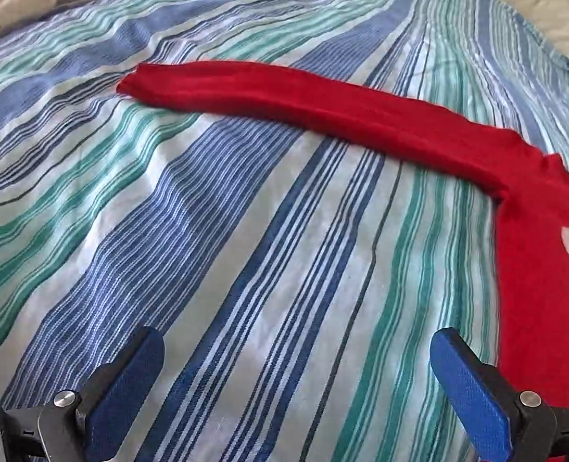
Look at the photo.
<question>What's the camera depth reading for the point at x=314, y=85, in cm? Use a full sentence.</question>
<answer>Measured from the camera, the point at x=314, y=85 is 24.1 cm away.</answer>
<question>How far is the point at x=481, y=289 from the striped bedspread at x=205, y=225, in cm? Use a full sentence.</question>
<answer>A straight line from the point at x=481, y=289 to the striped bedspread at x=205, y=225 would be 16.8 cm long.</answer>
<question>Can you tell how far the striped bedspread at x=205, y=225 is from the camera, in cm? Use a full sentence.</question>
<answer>The striped bedspread at x=205, y=225 lies at roughly 15.1 cm from the camera.</answer>
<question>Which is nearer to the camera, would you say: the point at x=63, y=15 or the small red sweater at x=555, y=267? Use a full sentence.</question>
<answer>For the point at x=63, y=15 versus the small red sweater at x=555, y=267, closer to the camera is the small red sweater at x=555, y=267.</answer>
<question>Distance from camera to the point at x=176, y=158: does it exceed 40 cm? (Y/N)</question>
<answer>N</answer>
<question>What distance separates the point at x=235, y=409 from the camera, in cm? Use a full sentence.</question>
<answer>The scene depth at the point at x=235, y=409 is 10.9 cm.</answer>
